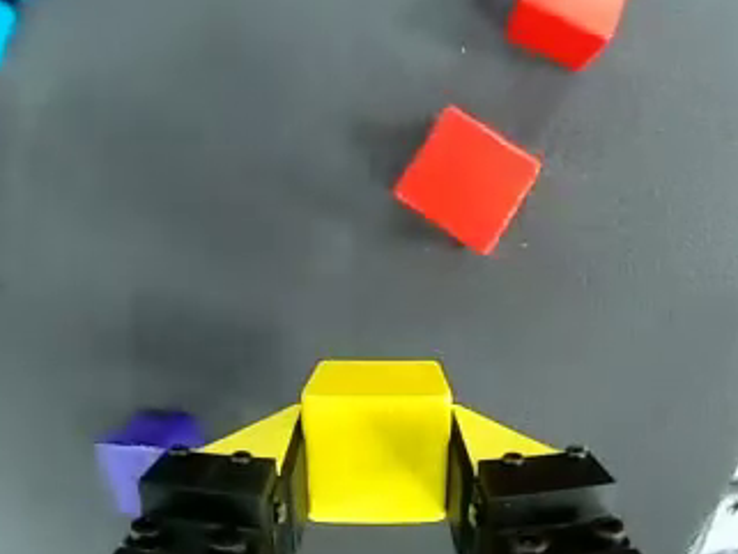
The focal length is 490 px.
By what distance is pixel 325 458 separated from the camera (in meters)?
0.10

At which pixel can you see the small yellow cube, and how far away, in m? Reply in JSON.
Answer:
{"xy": [375, 460], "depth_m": 0.098}

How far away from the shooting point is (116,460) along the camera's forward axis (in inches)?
5.84

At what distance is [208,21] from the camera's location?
0.506ft

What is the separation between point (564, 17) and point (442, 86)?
0.05 meters

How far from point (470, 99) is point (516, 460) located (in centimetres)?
11.6

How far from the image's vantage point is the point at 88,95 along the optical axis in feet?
0.53

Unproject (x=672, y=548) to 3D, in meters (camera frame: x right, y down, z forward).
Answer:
(0.136, 0.129, 0.164)

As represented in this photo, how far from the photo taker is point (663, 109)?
0.468 ft

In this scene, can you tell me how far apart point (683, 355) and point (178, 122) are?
20.7cm

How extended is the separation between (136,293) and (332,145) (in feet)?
0.30

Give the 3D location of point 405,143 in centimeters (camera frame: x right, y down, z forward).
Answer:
(1.2, -4.3, 15.4)

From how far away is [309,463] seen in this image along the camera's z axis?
0.327 ft

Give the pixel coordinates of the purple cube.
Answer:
(143, 460)

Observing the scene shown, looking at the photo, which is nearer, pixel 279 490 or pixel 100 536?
pixel 279 490

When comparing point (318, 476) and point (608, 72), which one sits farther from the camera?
point (608, 72)

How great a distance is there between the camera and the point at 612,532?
60 millimetres

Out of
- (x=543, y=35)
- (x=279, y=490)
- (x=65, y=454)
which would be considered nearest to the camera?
(x=279, y=490)

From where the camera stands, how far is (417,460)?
0.321 ft
